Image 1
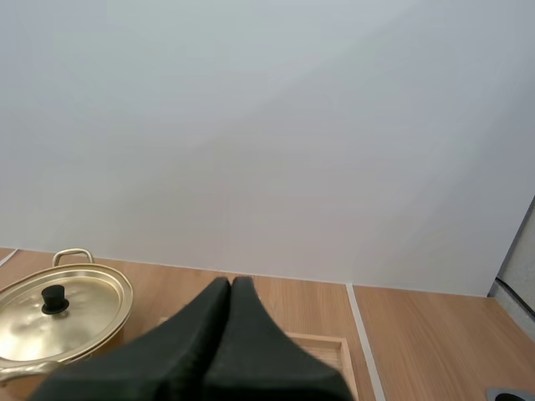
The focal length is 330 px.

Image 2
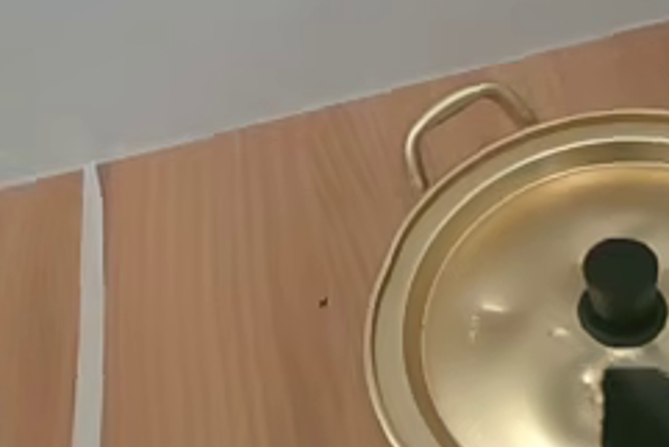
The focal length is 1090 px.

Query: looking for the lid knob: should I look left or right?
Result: right
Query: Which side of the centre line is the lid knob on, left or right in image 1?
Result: left
